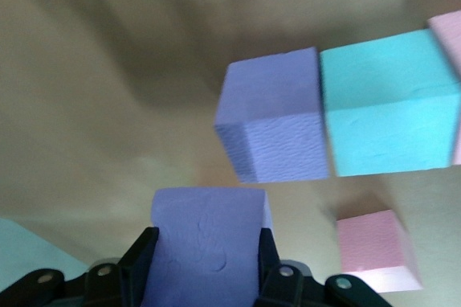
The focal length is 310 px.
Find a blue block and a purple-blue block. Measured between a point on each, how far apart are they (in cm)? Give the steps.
Blue block: at (394, 91), depth ≈ 15.7 cm
Purple-blue block: at (269, 124), depth ≈ 17.1 cm
Offset in the image plane ≈ 6.4 cm
Depth offset = 17.1 - 15.7 = 1.4 cm
Total distance = √(offset in the image plane² + depth offset²) = √(6.4² + 1.4²) = 6.6 cm
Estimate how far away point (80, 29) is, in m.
0.215
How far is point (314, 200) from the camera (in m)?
0.327
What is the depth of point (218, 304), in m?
0.123
